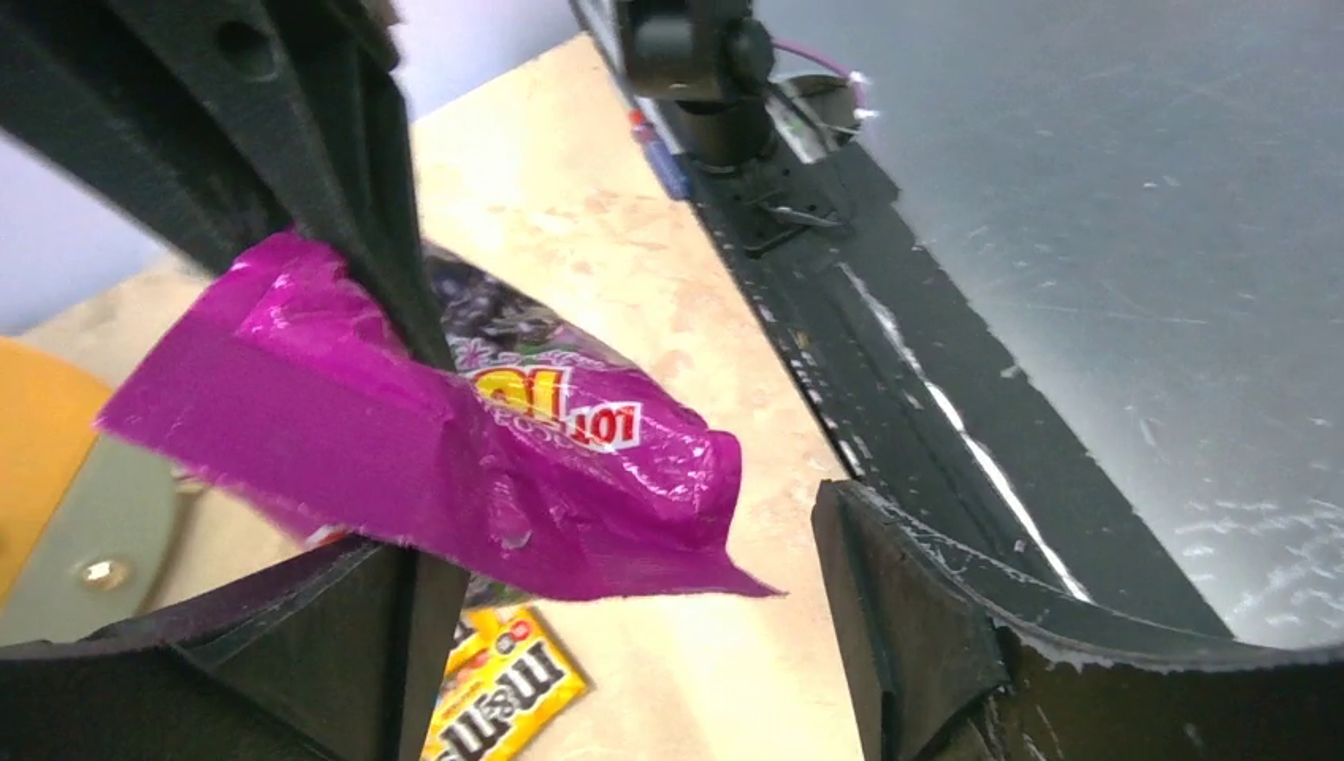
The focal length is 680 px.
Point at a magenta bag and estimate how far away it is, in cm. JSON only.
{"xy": [530, 466], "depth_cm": 14.4}
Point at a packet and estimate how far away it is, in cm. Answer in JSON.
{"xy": [520, 682], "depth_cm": 37.3}
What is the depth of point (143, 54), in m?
0.112
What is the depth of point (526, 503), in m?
0.134
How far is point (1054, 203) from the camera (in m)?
0.428
